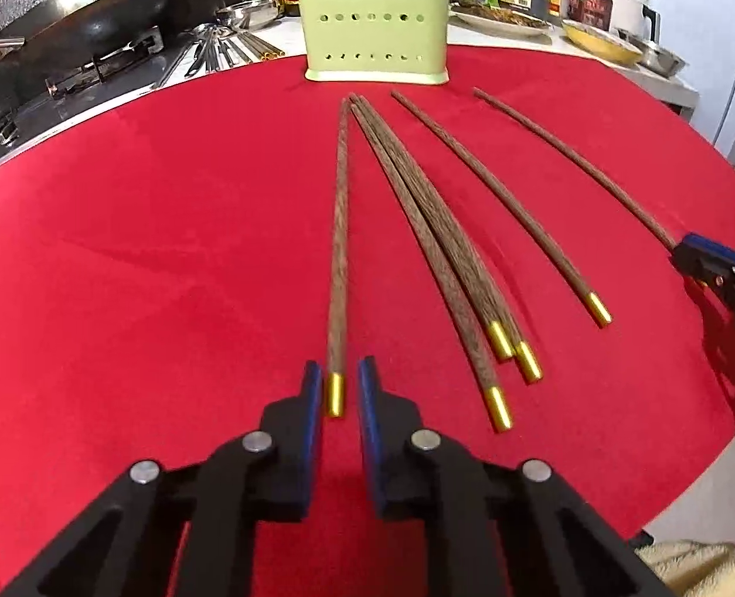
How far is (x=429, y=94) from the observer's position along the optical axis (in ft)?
0.918

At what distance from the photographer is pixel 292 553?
9.6 cm

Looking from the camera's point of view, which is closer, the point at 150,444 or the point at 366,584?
the point at 366,584

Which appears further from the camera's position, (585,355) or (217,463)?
(585,355)

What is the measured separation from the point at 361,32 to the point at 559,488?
346 millimetres

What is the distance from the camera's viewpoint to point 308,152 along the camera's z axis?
8.77 inches

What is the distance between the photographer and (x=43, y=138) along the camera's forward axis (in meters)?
0.309

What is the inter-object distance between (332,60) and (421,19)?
9.4 cm

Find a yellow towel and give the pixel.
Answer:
(718, 577)

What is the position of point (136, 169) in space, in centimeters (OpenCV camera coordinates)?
(-17.8, -10.1, 22.7)

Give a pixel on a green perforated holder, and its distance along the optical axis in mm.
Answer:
[374, 24], 253 mm

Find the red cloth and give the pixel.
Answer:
[132, 273]

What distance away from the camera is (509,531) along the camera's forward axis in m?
0.060

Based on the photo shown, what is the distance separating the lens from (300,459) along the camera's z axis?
7.3cm

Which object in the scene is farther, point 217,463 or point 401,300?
point 401,300

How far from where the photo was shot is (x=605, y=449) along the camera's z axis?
0.369ft

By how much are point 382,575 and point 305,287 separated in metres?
0.121

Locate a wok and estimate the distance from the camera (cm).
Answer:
[91, 27], 28.8 cm

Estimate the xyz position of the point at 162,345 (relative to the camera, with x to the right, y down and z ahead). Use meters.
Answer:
(-0.090, 0.022, 0.141)

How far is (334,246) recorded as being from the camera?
0.563 feet
